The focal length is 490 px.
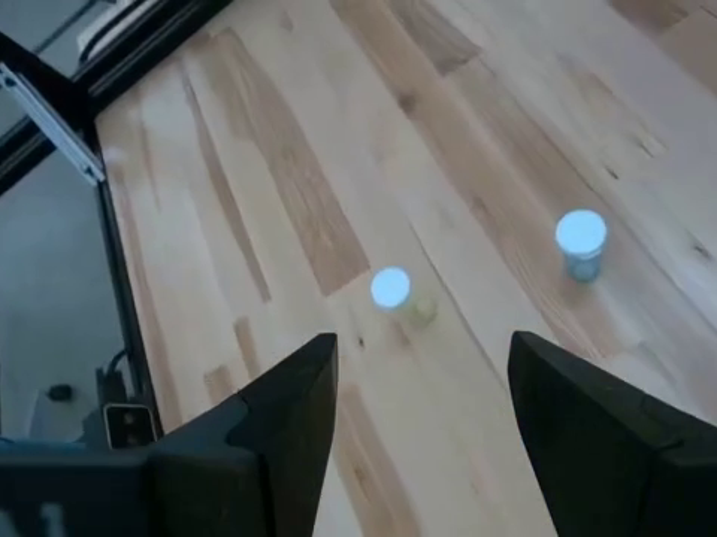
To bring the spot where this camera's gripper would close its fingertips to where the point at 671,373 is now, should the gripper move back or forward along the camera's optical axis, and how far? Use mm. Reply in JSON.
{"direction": "forward", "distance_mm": 168}

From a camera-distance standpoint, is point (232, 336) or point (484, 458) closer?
point (484, 458)

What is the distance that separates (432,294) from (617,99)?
0.640 ft

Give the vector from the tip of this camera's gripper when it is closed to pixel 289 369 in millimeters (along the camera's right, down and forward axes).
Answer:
(-28, -2, -23)

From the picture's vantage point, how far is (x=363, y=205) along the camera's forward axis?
0.411 metres

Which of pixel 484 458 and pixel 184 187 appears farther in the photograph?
pixel 184 187

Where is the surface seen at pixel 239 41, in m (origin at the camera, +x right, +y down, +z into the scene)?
(-0.135, -0.260, 0.560)

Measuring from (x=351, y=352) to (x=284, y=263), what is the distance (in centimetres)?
10.7

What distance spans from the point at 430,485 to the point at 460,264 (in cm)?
15.4

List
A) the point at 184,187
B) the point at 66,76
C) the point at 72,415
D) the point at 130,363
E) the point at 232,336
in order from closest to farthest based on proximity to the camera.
the point at 232,336 → the point at 130,363 → the point at 184,187 → the point at 66,76 → the point at 72,415

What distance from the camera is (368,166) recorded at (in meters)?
0.422

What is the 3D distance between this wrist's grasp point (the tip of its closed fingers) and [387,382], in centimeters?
25.2

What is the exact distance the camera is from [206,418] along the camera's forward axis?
0.222 feet

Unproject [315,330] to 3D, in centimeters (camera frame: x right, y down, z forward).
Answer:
(-3.4, 5.0, 39.3)

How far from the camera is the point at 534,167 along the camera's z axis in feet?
1.161

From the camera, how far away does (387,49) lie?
45.5 centimetres

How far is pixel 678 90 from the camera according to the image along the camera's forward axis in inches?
12.78

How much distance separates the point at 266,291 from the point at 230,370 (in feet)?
0.241

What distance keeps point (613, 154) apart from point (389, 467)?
26.9 centimetres

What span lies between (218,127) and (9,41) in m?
0.259

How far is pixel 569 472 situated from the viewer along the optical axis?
3.02 inches

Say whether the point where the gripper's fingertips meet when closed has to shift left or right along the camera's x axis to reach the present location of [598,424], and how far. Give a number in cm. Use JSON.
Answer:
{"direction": "right", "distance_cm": 1.9}

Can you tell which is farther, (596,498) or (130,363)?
(130,363)

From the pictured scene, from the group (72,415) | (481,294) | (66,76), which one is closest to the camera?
(481,294)

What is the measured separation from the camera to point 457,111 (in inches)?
15.70

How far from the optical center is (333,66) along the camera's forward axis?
479 millimetres

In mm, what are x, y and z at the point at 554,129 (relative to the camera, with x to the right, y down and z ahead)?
(147, -105, 356)
